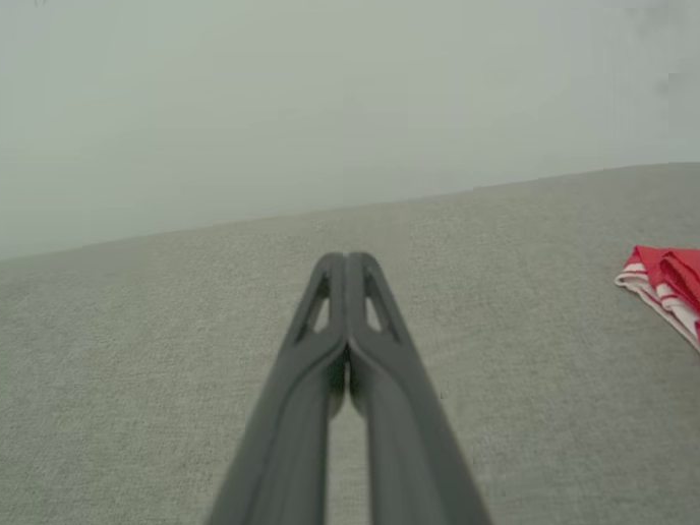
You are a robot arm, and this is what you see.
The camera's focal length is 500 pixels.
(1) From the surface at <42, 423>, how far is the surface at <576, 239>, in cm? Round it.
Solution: 38 centimeters.
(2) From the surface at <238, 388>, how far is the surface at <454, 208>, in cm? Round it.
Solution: 26 centimeters.
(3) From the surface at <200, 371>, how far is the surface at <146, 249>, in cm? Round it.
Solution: 23 centimeters.
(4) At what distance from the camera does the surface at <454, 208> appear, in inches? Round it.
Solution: 18 inches.
